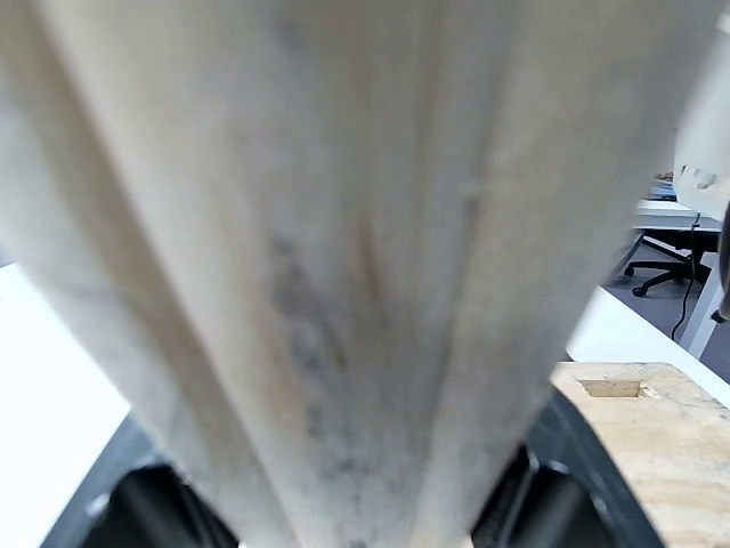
Find the distance between the spot at (321, 336) and the camera. Answer in a sentence.
The spot at (321, 336) has a depth from the camera of 4.3cm.
Is the spot at (599, 380) or the spot at (176, 182) the nearer one? Answer in a sentence.
Of the spot at (599, 380) and the spot at (176, 182), the lower depth value goes to the spot at (176, 182).
Depth reading at the spot at (509, 94)? Answer in a sentence.
Measured from the camera, the spot at (509, 94) is 3.4cm away.
The spot at (599, 380) to the spot at (229, 296), how far? Answer in a sentence.
The segment joining the spot at (599, 380) and the spot at (229, 296) has a length of 20.8cm.
I need to know which of the spot at (603, 383) and the spot at (124, 429) is farther from the camera. Answer in a sentence.
In this photo, of the spot at (603, 383) and the spot at (124, 429), the more distant one is the spot at (603, 383).
Estimate the camera's range to the spot at (229, 296). Answer in a sentence.
Judging by eye, the spot at (229, 296) is 4.1cm from the camera.
